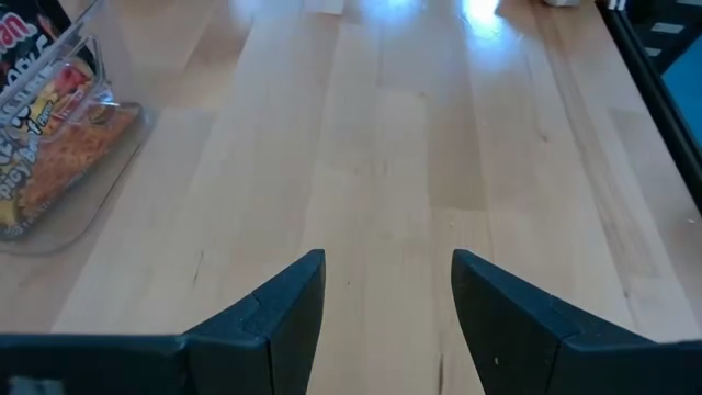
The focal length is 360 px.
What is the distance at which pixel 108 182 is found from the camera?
26.8 centimetres

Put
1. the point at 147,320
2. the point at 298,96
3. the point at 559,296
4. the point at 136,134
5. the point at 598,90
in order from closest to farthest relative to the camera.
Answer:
the point at 147,320 → the point at 559,296 → the point at 136,134 → the point at 298,96 → the point at 598,90

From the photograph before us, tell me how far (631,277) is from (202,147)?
34.9 centimetres

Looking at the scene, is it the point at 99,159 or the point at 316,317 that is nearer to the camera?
the point at 316,317

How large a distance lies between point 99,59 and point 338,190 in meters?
0.201

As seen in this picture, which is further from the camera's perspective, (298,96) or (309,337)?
(298,96)

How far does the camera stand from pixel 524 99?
0.356 meters

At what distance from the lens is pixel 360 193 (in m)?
0.281

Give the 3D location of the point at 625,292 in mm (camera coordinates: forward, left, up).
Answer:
(256, -198, -67)

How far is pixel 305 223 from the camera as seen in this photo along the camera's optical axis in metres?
0.264

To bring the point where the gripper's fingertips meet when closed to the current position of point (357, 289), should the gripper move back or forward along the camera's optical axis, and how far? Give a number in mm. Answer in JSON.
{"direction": "forward", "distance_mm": 131}

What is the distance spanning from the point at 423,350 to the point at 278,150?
0.189 metres

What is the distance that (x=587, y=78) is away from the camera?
38.3cm

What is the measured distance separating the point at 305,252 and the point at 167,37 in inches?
11.01

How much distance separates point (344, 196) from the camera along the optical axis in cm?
27.9

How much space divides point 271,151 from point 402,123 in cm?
12.0

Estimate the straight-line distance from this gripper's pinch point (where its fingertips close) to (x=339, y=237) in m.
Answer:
0.152

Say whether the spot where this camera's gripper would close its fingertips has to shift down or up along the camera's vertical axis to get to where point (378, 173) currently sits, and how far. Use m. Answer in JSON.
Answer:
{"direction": "up", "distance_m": 0.041}

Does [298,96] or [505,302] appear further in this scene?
[298,96]

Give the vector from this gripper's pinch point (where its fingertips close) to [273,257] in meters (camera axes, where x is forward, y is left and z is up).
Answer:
(0.138, 0.066, -0.020)

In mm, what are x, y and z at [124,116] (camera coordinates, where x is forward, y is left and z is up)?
(284, 185, 68)

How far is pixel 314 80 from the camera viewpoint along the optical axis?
34.5 cm

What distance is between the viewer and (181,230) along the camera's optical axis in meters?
0.253

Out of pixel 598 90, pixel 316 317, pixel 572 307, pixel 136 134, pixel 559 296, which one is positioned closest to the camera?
pixel 572 307

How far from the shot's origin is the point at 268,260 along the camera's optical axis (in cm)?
24.7

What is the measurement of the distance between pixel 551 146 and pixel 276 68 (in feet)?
0.889

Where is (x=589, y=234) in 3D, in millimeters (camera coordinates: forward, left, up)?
(279, -187, -27)
